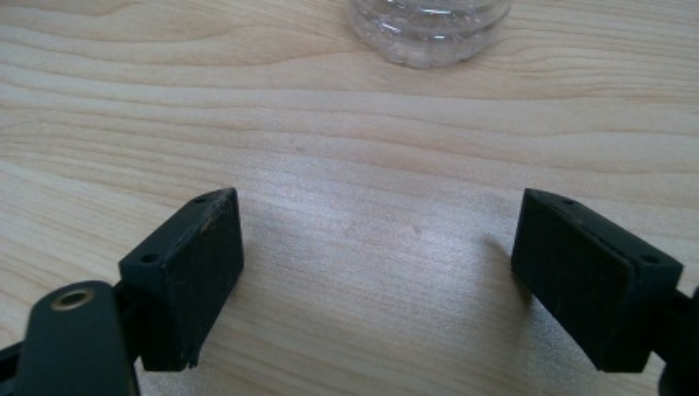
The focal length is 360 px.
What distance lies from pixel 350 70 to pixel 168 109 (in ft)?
0.222

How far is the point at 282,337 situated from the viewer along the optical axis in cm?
9.3

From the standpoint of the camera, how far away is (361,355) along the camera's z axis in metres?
0.091

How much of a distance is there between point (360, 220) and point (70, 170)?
0.096m

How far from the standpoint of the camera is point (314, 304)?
9.7cm

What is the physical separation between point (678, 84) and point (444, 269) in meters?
0.120

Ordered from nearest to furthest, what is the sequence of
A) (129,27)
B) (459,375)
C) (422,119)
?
(459,375), (422,119), (129,27)

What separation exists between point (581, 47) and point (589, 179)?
64 millimetres

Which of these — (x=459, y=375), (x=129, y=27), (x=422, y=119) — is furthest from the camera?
(x=129, y=27)

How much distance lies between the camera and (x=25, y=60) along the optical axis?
13.9 centimetres

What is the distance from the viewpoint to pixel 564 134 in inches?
4.85

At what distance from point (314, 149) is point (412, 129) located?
0.114ft

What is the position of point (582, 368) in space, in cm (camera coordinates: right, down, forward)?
(5.9, 4.3, 9.0)

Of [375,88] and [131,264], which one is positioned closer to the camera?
[131,264]

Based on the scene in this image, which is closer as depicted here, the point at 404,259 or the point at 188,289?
the point at 188,289

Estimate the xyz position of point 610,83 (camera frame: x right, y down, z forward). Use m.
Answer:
(0.099, -0.043, 0.134)

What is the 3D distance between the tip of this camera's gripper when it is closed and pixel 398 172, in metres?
0.017

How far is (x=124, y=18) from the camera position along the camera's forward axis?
0.150 meters

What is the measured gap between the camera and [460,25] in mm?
145

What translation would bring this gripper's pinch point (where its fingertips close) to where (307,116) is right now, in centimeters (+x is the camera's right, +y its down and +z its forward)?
(-2.3, -3.5, 1.4)

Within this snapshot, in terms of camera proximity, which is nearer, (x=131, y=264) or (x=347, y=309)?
(x=131, y=264)

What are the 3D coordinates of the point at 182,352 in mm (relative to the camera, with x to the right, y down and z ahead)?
(-29, 27, 63)

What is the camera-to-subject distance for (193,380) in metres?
0.088

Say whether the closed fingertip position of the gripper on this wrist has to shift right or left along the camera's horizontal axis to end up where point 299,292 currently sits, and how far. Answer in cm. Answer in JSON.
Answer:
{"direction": "left", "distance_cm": 2.2}

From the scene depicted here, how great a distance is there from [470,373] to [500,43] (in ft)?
0.405

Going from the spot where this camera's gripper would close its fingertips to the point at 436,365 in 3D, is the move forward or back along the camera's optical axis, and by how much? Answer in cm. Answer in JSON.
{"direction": "back", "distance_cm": 2.2}

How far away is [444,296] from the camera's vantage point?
0.098 metres
